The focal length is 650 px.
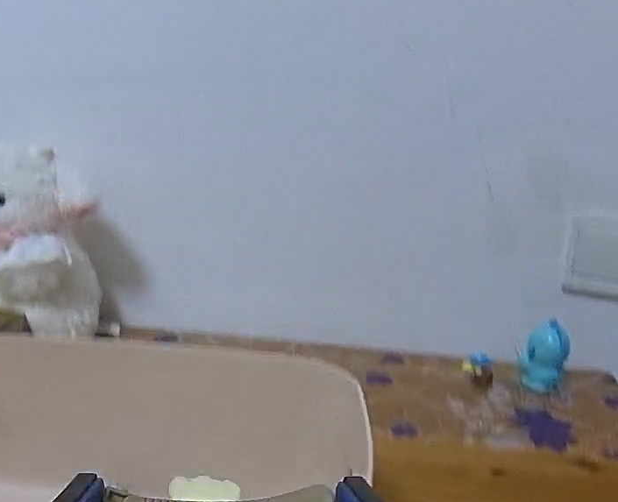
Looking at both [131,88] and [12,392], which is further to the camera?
[131,88]

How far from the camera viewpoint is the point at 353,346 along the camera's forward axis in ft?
2.365

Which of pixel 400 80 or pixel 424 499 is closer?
pixel 424 499

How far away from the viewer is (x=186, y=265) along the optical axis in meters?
0.724

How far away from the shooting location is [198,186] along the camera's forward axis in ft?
2.299

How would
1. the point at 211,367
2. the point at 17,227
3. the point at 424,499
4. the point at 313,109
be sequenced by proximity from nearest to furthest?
the point at 211,367 < the point at 424,499 < the point at 17,227 < the point at 313,109

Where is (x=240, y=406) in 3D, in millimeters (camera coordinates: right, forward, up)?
(-40, 382, -93)

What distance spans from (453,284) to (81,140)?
0.440m

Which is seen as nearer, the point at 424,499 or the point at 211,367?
the point at 211,367

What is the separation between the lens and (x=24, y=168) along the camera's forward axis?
0.622 m

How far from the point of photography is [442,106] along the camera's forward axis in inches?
25.73

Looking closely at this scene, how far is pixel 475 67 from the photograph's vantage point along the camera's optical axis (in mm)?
640

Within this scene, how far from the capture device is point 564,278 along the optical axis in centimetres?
67.6

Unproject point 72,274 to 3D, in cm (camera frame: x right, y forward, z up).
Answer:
(-24.4, 64.9, -2.1)

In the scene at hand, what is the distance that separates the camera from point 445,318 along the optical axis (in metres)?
0.702

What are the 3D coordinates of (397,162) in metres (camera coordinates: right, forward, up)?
(0.092, 0.672, 0.092)

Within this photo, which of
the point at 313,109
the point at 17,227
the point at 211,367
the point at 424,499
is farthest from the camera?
the point at 313,109

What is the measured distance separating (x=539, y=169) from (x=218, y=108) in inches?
13.40

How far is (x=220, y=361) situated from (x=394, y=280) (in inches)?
13.89

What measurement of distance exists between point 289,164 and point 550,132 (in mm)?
277

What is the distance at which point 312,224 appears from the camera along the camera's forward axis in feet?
2.288

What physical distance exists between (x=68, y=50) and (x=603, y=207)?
23.83 inches

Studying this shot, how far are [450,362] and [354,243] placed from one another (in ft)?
0.536
